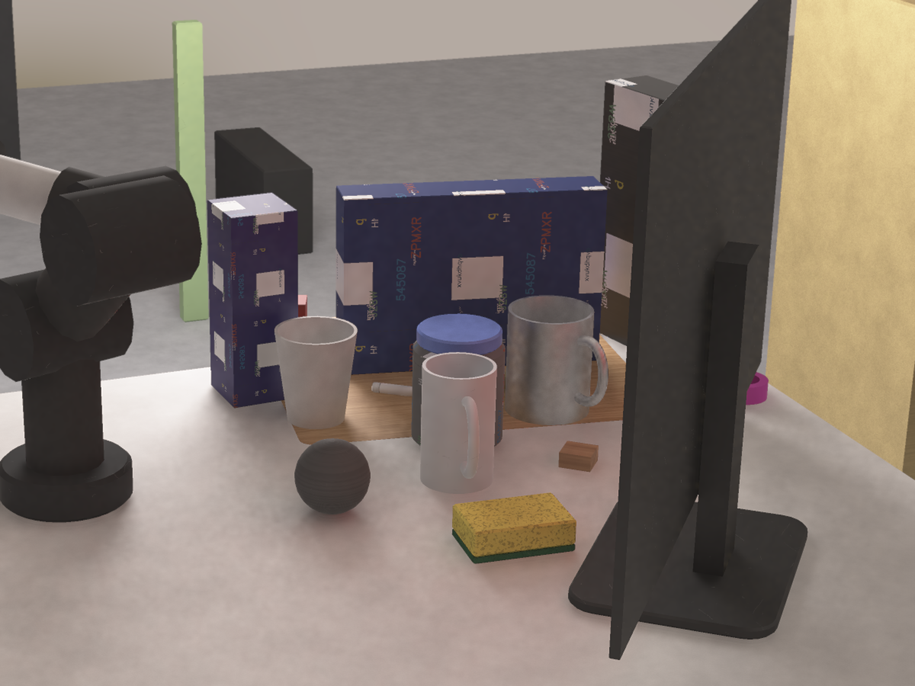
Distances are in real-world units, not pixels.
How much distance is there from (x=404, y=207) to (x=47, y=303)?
1.550 feet

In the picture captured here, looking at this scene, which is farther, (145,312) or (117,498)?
(145,312)

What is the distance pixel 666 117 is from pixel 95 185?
723 millimetres

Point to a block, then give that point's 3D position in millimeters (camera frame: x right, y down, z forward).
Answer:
[578, 456], at (112, 105, 1834)

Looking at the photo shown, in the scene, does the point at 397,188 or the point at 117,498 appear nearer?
the point at 117,498

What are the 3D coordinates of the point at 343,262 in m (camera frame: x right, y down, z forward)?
(-0.116, -0.082, 2.007)

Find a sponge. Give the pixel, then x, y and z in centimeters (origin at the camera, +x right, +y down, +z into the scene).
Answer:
(513, 527), at (4.7, 15.5, 165.5)

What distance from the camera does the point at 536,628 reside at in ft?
5.096

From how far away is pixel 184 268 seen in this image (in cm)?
158.8

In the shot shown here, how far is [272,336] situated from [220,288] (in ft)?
0.228

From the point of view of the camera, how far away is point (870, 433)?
321.8 centimetres

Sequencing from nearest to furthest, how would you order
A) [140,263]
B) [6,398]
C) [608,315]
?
[140,263], [6,398], [608,315]

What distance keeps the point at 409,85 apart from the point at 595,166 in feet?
3.556

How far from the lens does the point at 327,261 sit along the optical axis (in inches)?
185.39

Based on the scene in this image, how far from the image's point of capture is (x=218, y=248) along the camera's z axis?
1933 mm

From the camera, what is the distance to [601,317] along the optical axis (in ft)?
7.139

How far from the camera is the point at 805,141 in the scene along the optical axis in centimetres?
329.2

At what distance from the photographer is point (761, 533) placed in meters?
1.699

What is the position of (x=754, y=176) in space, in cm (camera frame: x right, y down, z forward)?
(25.5, -14.3, 169.4)
